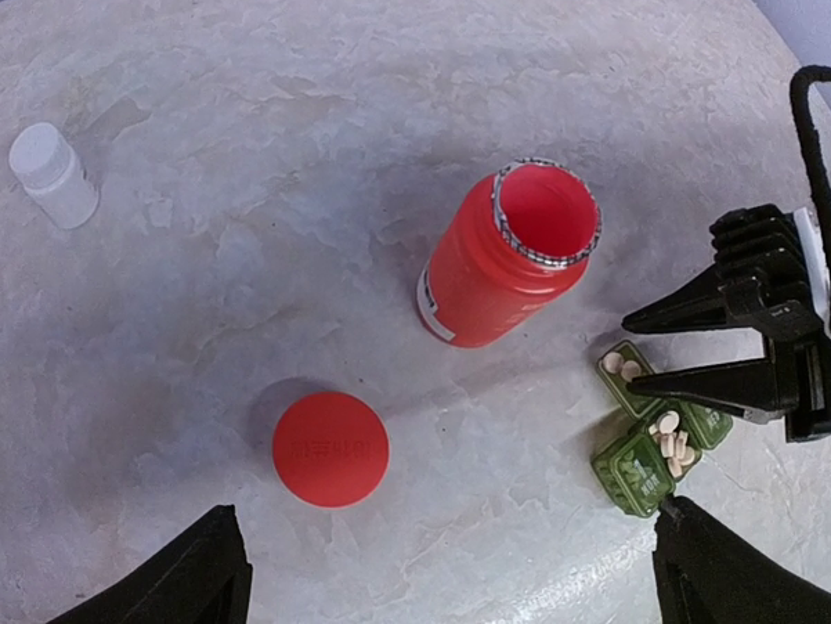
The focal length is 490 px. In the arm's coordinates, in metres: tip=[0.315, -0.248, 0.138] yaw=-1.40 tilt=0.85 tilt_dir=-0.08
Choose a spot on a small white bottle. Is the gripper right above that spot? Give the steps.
Small white bottle: pixel (50, 173)
Where the gripper would land: (373, 498)
Offset right in the picture ≈ -0.167 m
Offset up in the picture ≈ 0.129 m
Picture right, in the arm's axes = (cos(yaw), sin(yaw)) = (cos(-1.40), sin(-1.40)) = (0.170, -0.985)
Picture up, in the arm's axes = (-sin(yaw), cos(yaw)) = (0.985, 0.170)
Move = offset right · picture right + offset up · picture up = -0.167 · (0.170, -0.985) + 0.129 · (0.985, 0.170) = (0.099, 0.186) m
Target = tip + move = (0.315, -0.248) + (0.099, 0.186) = (0.414, -0.062) m
Length of the move = √(0.099² + 0.186²) = 0.211 m
Lined up (within 0.02 m)? 0.211 ≥ 0.02, so no
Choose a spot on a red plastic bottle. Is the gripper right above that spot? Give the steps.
Red plastic bottle: pixel (515, 249)
Where the gripper would land: (373, 498)
Offset right in the picture ≈ 0.030 m
Offset up in the picture ≈ 0.081 m
Picture right, in the arm's axes = (cos(yaw), sin(yaw)) = (cos(-1.40), sin(-1.40)) = (0.170, -0.985)
Picture up, in the arm's axes = (-sin(yaw), cos(yaw)) = (0.985, 0.170)
Move = offset right · picture right + offset up · picture up = 0.030 · (0.170, -0.985) + 0.081 · (0.985, 0.170) = (0.085, -0.016) m
Target = tip + move = (0.315, -0.248) + (0.085, -0.016) = (0.400, -0.264) m
Length of the move = √(0.085² + (-0.016)²) = 0.086 m
Lined up (within 0.02 m)? 0.086 ≥ 0.02, so no
